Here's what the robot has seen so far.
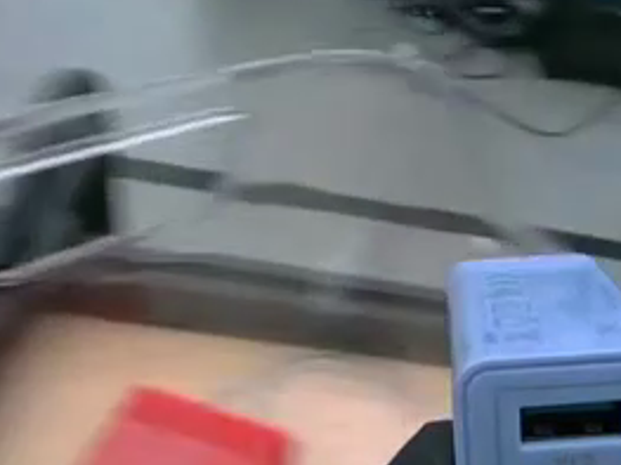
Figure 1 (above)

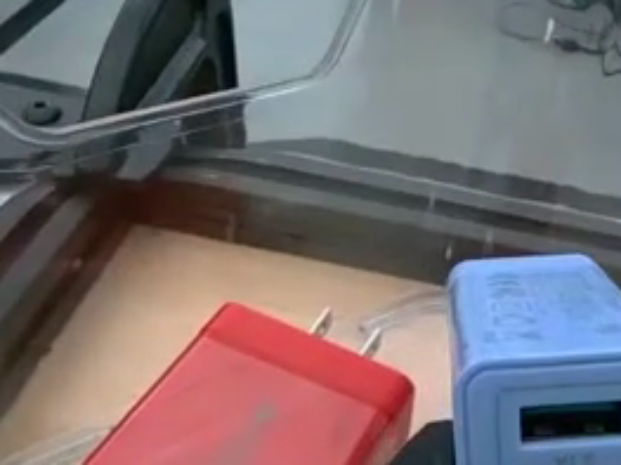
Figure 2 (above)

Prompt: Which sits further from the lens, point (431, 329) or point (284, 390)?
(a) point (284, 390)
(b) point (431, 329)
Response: (b)

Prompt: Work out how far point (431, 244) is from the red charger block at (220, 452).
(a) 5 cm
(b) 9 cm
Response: (b)

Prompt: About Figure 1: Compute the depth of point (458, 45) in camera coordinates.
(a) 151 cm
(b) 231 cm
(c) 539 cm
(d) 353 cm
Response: (b)

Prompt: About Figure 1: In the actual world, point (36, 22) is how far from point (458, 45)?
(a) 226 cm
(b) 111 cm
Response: (b)

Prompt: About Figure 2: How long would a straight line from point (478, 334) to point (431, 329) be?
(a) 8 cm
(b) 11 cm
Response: (b)

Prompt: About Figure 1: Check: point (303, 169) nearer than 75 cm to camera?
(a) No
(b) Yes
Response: (a)

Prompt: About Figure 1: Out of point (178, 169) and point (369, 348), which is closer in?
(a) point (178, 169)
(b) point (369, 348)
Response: (b)

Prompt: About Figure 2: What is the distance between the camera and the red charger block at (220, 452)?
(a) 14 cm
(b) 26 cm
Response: (a)

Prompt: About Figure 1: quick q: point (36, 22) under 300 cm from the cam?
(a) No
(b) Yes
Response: (b)

